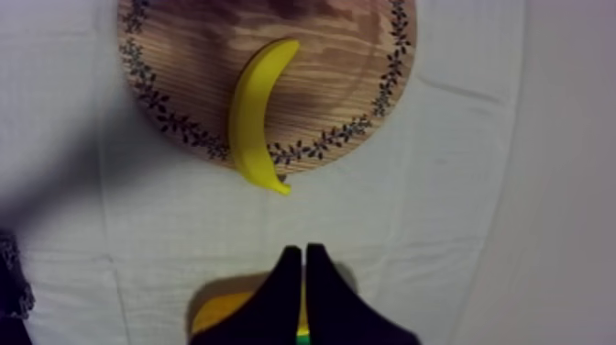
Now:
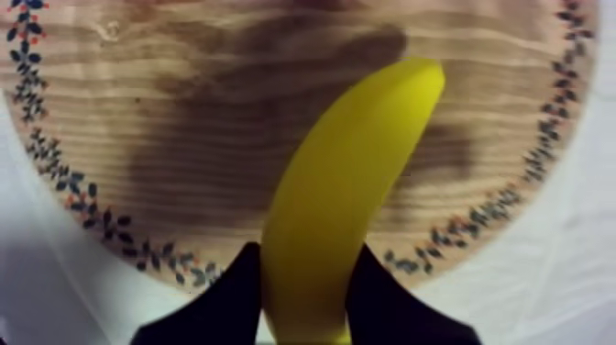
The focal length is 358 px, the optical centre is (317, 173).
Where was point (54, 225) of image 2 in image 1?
[108, 102]
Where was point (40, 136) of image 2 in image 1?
[132, 42]
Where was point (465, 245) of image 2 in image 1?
[340, 145]
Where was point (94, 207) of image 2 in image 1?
[150, 87]
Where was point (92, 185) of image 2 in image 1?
[153, 75]
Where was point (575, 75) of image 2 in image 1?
[400, 63]
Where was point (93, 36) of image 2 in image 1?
[180, 3]
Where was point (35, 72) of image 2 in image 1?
[142, 10]
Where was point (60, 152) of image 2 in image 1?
[141, 53]
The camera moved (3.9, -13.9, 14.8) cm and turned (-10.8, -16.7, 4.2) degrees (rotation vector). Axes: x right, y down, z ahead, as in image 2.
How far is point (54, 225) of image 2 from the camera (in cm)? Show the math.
In image 1: (108, 102)
Lens distortion: too large to triangulate
Depth by eye ≈ 16.0 cm
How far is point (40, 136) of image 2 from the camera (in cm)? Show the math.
In image 1: (132, 42)
Lens distortion: too large to triangulate
Depth by eye ≈ 13.0 cm
